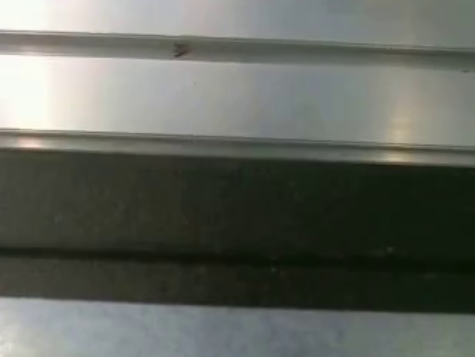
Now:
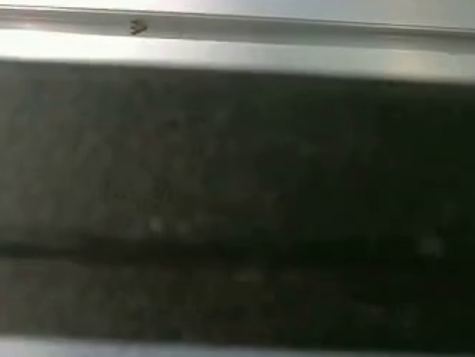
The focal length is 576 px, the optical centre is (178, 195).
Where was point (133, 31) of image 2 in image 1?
[176, 54]
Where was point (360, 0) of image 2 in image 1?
[383, 24]
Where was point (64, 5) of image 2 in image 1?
[112, 32]
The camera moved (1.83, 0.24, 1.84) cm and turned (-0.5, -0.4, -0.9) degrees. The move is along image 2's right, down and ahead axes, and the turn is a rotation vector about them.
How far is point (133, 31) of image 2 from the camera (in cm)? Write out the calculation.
Match in image 1: (176, 54)
Lens distortion: small
With the camera's turn undone = (176, 54) rotated by (0.5, 0.4, 0.9) degrees = (182, 49)
Shift in x = 182 - 133 = 49 px
Pixels from centre = 182 - 178 = 4 px
Depth = (focal length × move right - pixels from centre × move ahead) / shift = (576 × 1.83 - 4 × 1.84) / 49 = (1054.08 - 7.36) / 49 = 1046.72 / 49 = 21.4 cm
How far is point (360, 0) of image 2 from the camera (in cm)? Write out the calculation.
Match in image 1: (383, 24)
Lens distortion: small
With the camera's turn undone = (383, 24) rotated by (0.5, 0.4, 0.9) degrees = (391, 21)
Shift in x = 391 - 360 = 31 px
Pixels from centre = 391 - 178 = 213 px
Depth = (focal length × move right - pixels from centre × move ahead) / shift = (576 × 1.83 - 213 × 1.84) / 31 = (1054.08 - 391.92) / 31 = 662.16 / 31 = 21.4 cm
